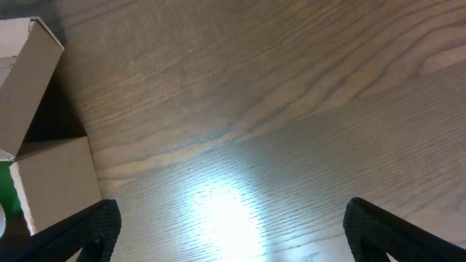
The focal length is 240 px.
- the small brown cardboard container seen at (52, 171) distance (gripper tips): 0.226 m
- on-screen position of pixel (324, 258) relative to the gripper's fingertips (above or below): below
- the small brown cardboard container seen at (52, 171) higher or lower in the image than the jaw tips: higher
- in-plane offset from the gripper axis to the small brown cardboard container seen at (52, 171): left by 0.179 m and down by 0.064 m
